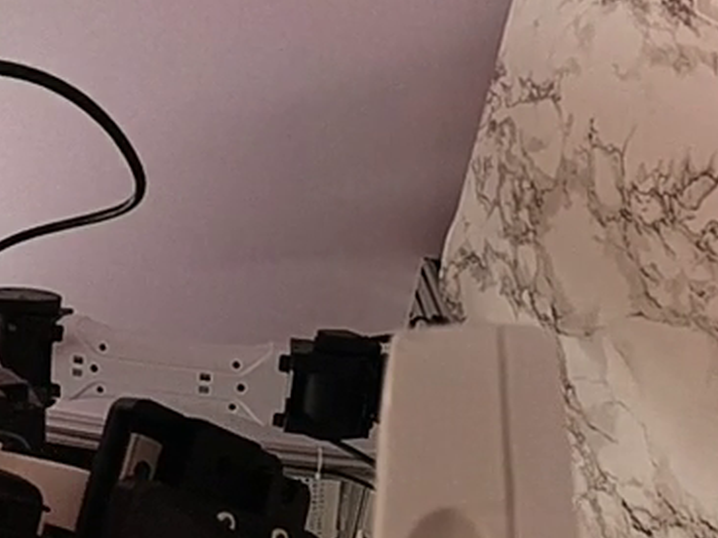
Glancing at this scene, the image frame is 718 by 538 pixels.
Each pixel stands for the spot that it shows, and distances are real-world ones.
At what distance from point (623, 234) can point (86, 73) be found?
0.56m

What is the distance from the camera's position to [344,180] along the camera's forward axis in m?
0.72

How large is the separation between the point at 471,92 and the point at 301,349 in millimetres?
333

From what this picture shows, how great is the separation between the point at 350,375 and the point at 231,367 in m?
0.10

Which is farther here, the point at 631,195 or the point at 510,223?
the point at 510,223

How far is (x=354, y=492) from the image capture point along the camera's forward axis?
99.0cm

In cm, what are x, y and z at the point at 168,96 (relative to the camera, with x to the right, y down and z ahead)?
(-19.9, -17.8, 66.7)

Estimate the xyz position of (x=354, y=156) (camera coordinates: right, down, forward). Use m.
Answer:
(-0.006, -0.118, 0.706)

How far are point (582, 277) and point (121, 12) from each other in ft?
1.72

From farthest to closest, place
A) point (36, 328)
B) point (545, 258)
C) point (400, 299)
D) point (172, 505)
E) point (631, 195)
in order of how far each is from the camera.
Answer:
point (400, 299), point (36, 328), point (545, 258), point (631, 195), point (172, 505)

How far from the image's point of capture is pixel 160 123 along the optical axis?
0.68m

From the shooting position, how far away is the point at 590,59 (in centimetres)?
40.5

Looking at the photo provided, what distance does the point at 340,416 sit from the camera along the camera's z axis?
0.53 metres

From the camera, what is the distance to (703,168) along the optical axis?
0.27m

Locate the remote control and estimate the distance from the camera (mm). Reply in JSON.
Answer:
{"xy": [471, 466], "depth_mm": 48}

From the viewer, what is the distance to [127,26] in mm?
636

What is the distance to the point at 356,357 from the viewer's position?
53.5 cm

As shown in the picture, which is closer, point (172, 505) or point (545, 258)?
point (172, 505)
